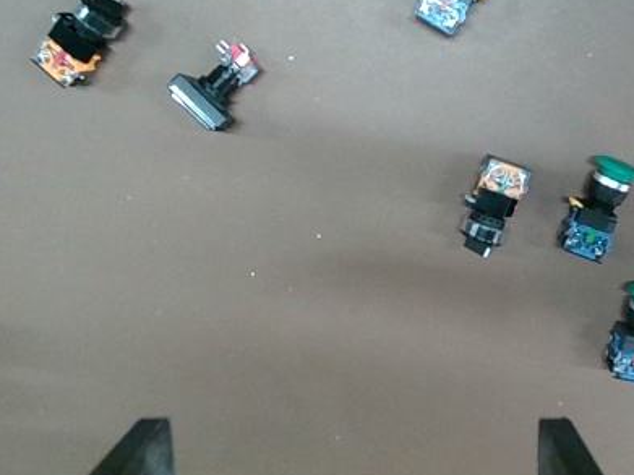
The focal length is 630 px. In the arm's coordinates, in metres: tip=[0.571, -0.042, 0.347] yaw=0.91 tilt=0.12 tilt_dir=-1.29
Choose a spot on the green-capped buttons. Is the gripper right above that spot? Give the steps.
Green-capped buttons: pixel (612, 206)
Going straight down, the gripper lands at: (404, 197)
Error right in the picture: about 0.161 m
Error up in the picture: about -0.003 m
Picture right, in the arm's axes = (cos(yaw), sin(yaw)) = (cos(0.91), sin(0.91)) = (0.614, 0.790)
Picture up, in the arm's axes = (-sin(yaw), cos(yaw)) = (-0.790, 0.614)
Move = error right * picture right + error up * picture up = 0.161 * (0.614, 0.790) + (-0.003) * (-0.790, 0.614) = (0.101, 0.125) m
Goal = tip + move = (0.571, -0.042) + (0.101, 0.125) = (0.672, 0.083) m
Length of the move = sqrt(0.101^2 + 0.125^2) = 0.161 m
Lined up (within 0.02 m)? 0.161 >= 0.02, so no
